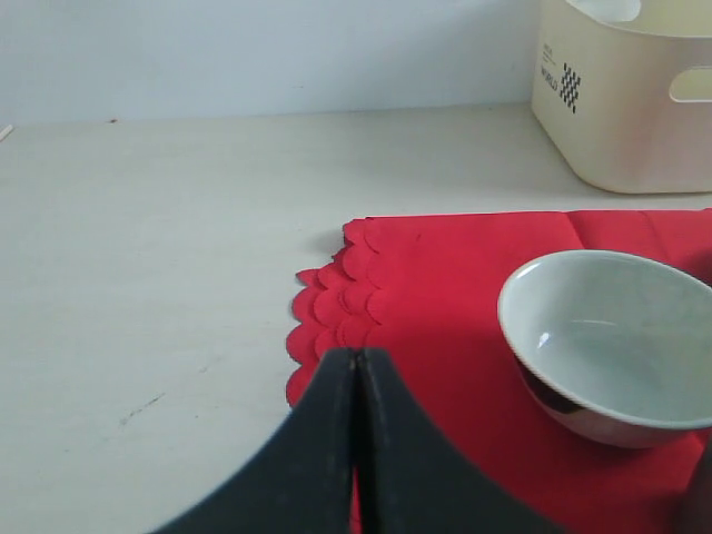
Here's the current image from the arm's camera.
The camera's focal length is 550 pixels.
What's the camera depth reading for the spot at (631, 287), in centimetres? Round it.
around 32 centimetres

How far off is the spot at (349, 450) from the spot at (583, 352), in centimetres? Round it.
around 29 centimetres

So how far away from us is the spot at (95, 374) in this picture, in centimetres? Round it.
around 35 centimetres

